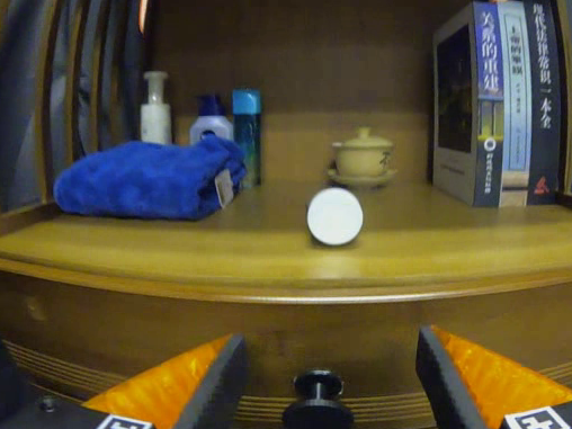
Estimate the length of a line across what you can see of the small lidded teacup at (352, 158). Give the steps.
Real span ≈ 9.2 cm
Endpoints: (331, 158), (391, 158)
Apparent span = 391 − 331 = 60 px
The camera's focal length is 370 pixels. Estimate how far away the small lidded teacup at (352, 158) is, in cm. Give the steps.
Distance from the camera = focal length × real span ÷ apparent span = 370 × 9.2 ÷ 60 = 56.7 cm
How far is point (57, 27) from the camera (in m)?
0.312
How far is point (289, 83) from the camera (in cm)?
62.3
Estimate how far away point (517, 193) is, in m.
0.440
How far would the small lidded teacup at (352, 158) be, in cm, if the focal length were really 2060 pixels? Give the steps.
Distance from the camera = focal length × real span ÷ apparent span = 2060 × 9.2 ÷ 60 = 315.9 cm
